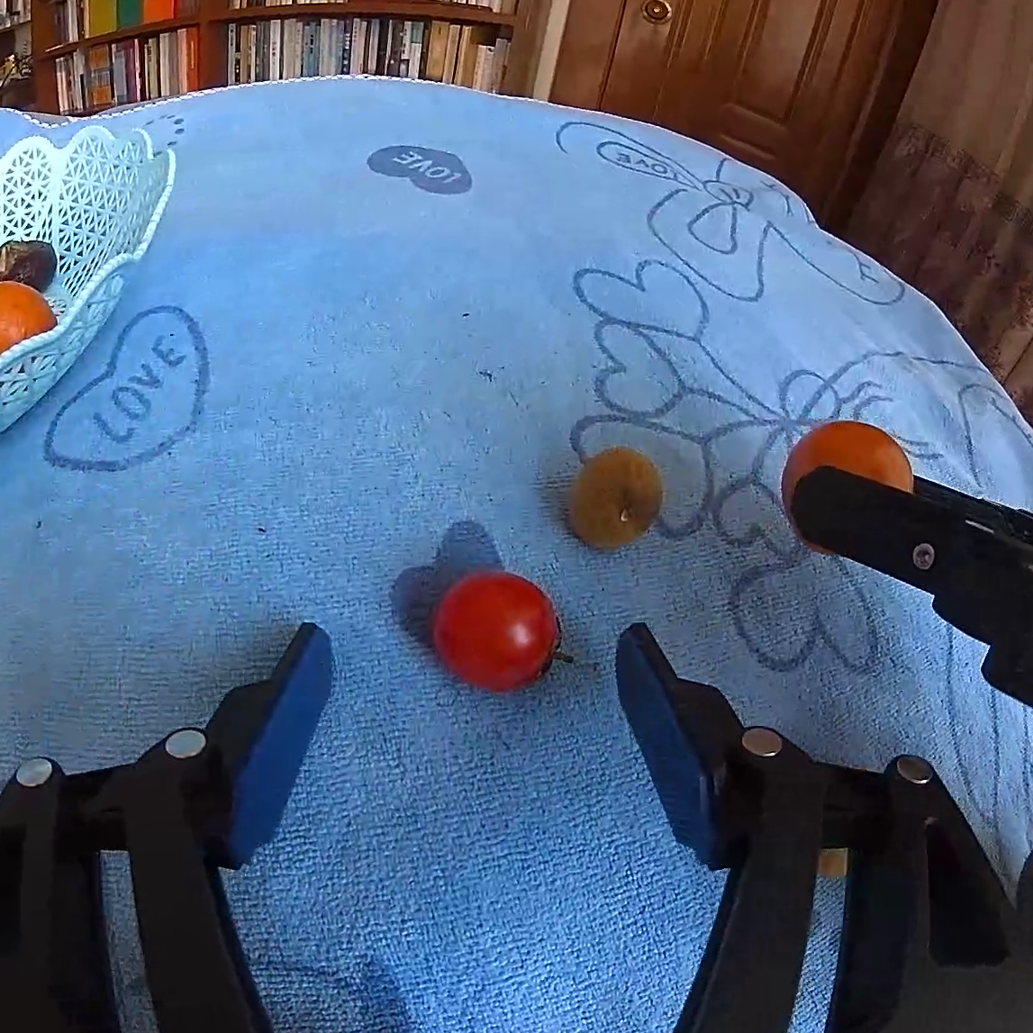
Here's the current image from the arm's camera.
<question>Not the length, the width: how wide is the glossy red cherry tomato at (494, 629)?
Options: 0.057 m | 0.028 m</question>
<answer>0.028 m</answer>
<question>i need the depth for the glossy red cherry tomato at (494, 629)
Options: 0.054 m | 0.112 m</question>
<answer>0.112 m</answer>
